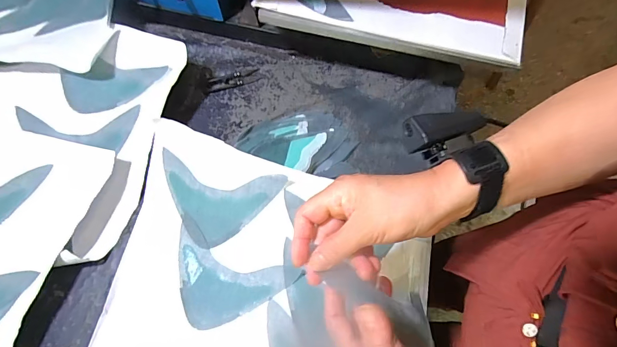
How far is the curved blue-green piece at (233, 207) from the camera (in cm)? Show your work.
Edges: (167, 180), (287, 180)
Real span ≈ 17.3 cm
Apparent span = 287 − 167 = 120 px
Focal length ≈ 350 px
Distance from the camera = focal length × real span ÷ apparent span = 350 × 17.3 ÷ 120 = 50.5 cm
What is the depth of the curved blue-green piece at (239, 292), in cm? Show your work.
Edges: (179, 275), (299, 275)
Real span ≈ 16.6 cm
Apparent span = 299 − 179 = 120 px
Distance from the camera = focal length × real span ÷ apparent span = 350 × 16.6 ÷ 120 = 48.4 cm
